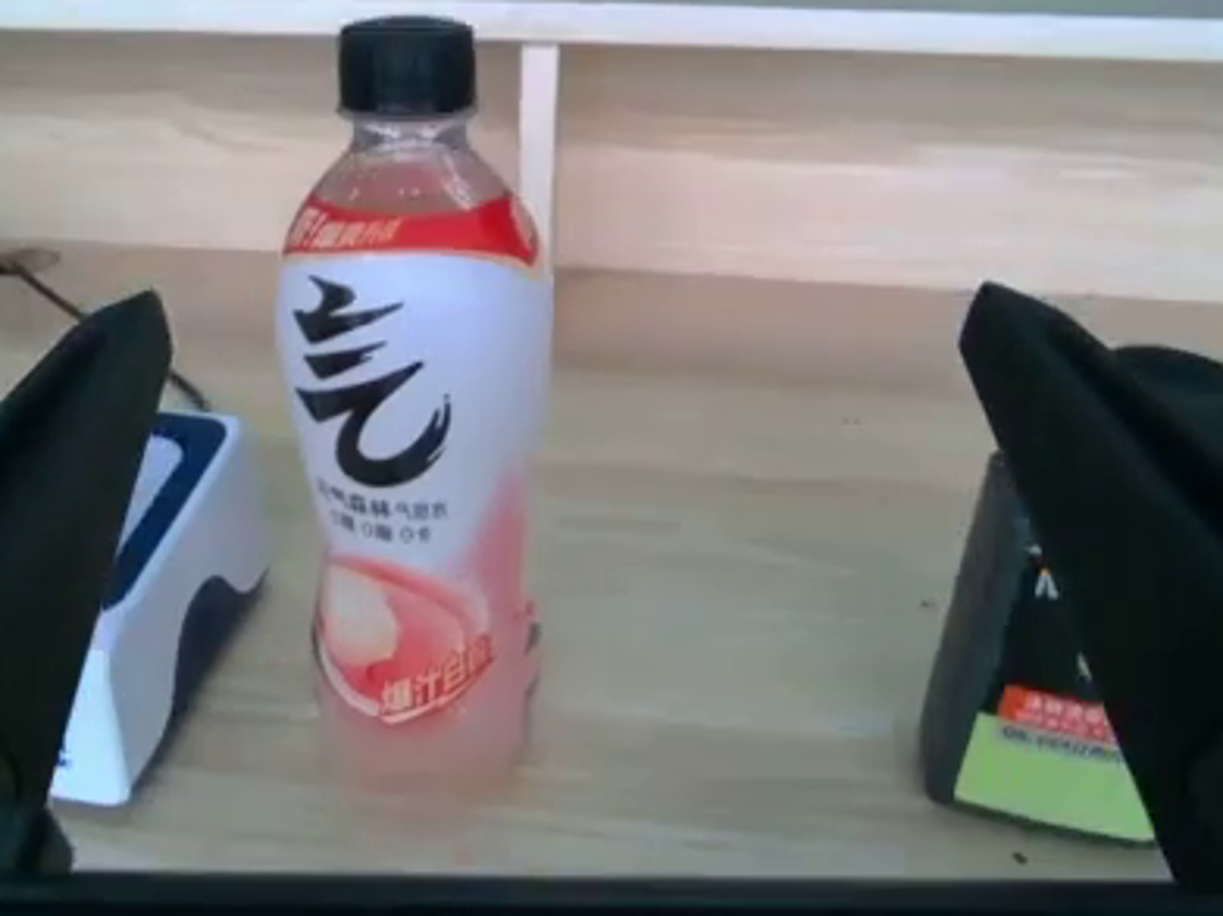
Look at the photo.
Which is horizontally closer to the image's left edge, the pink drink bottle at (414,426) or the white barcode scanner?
the white barcode scanner
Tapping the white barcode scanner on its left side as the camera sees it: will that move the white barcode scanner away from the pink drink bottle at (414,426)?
no
